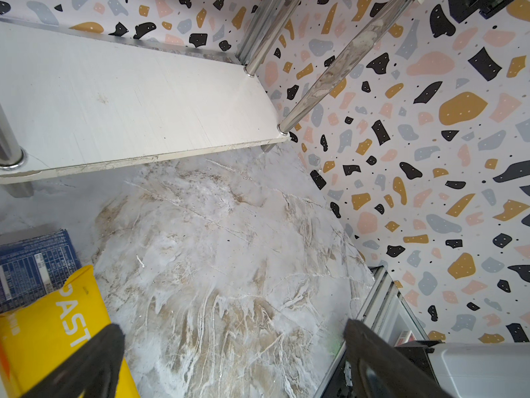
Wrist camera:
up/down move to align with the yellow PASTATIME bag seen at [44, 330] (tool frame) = Down by 8.7 centimeters.
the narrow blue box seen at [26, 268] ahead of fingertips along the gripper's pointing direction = 11.3 centimeters.
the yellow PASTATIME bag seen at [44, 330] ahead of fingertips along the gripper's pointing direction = 7.0 centimeters.
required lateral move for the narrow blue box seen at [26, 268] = Left.
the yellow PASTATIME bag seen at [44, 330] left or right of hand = Left.
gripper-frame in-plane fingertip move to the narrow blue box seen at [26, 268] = Left by 20.3 centimeters / down by 5.9 centimeters.
